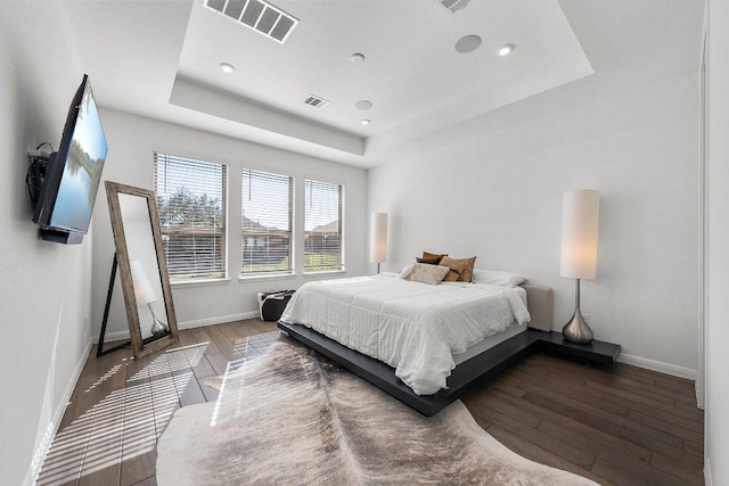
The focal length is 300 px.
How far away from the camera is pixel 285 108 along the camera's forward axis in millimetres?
3992

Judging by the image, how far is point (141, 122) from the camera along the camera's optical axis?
364 cm

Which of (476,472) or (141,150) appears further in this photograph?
(141,150)

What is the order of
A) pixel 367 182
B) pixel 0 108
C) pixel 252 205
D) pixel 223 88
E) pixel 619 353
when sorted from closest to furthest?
pixel 0 108, pixel 619 353, pixel 223 88, pixel 252 205, pixel 367 182

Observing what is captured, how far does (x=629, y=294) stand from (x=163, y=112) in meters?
5.45

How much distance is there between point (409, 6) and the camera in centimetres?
225

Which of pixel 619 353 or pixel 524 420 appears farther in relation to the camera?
pixel 619 353

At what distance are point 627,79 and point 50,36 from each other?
174 inches

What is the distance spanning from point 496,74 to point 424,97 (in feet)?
2.69

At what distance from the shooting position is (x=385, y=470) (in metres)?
1.53

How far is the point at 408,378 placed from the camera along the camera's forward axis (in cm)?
209

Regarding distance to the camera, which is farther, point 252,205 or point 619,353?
point 252,205

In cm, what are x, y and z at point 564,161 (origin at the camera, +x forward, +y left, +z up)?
(342, -230, 94)

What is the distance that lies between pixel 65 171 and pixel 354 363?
2157 mm

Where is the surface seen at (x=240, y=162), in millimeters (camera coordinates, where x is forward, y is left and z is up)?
(4398, 1833, 1200)

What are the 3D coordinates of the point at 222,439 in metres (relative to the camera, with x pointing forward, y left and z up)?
(1.77, 0.85, -1.18)

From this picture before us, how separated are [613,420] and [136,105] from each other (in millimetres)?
5226

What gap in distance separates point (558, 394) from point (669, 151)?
2.47 m

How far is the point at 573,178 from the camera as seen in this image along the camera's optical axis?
3344 millimetres

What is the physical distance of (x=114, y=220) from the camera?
293 centimetres

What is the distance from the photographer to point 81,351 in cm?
271

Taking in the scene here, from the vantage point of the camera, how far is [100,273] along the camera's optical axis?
11.2ft

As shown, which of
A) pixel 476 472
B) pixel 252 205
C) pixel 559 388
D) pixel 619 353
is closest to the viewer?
pixel 476 472
